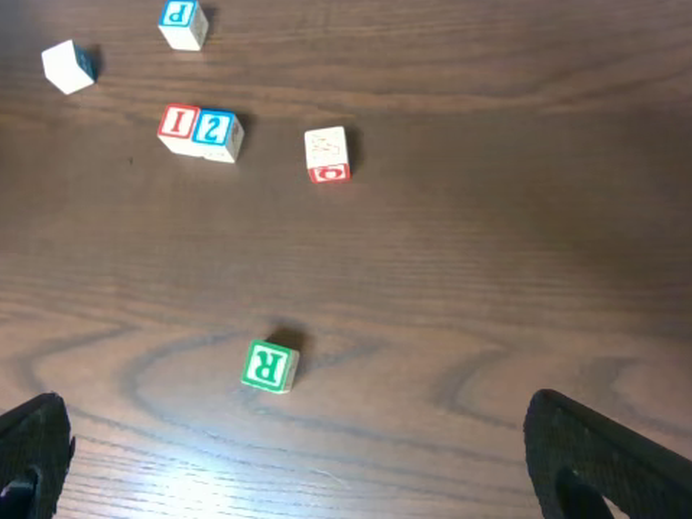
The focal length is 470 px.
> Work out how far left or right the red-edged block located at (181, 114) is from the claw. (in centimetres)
9.0 cm to the left
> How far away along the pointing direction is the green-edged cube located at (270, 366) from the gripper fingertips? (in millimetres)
182 mm
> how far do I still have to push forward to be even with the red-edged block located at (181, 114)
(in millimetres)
317 mm
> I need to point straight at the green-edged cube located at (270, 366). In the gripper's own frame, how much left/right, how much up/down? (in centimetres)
1.4 cm to the left and 12.5 cm down
